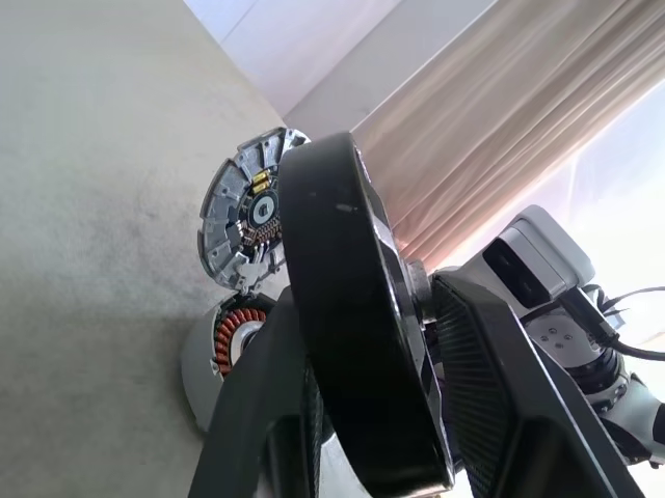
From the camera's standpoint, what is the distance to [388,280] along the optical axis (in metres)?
0.065

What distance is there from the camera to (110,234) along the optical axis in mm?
223

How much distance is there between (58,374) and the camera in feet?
0.514

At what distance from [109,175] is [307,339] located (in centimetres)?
23.9

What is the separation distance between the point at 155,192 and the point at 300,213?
0.243m

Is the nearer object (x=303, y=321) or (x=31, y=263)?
(x=303, y=321)

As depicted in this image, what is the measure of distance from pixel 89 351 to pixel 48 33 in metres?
0.259

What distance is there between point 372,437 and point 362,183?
4.3 centimetres

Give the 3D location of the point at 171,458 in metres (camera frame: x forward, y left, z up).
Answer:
(0.172, 0.069, -0.089)

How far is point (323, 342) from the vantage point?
0.212 feet

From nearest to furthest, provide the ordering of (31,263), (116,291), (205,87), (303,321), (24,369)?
(303,321) < (24,369) < (31,263) < (116,291) < (205,87)

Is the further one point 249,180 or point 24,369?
point 249,180

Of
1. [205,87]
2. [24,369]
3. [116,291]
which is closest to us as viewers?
[24,369]

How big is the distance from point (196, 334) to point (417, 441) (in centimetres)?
15.8

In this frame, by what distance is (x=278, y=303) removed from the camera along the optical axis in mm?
82

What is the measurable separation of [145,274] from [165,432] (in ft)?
0.289

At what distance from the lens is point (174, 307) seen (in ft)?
0.744

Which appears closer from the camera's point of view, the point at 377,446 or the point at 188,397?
the point at 377,446

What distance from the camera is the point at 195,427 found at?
0.190 meters

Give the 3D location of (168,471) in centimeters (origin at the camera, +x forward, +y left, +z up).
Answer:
(16.7, 6.8, -9.2)

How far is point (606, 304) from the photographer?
0.304m

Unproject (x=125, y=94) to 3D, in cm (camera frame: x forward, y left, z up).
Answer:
(32.8, 16.9, 12.6)

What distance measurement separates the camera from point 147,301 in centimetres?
21.4
